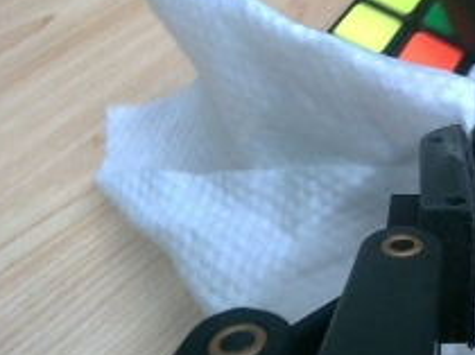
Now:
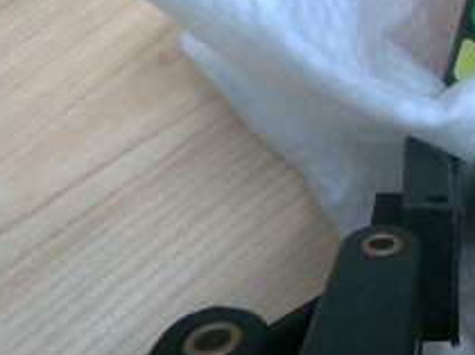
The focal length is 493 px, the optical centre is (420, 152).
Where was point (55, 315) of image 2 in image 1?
[8, 323]
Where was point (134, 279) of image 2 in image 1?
[71, 293]
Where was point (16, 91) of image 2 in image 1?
out of view
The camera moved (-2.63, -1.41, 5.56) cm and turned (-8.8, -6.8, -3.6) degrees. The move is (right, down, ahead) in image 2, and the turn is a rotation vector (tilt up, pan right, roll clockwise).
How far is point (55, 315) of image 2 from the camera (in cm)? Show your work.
In image 1: (8, 323)
Lens distortion: too large to triangulate
Depth by eye ≈ 9.7 cm
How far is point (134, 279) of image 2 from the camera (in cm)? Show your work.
In image 1: (71, 293)
Lens distortion: too large to triangulate
Depth by eye ≈ 10.1 cm
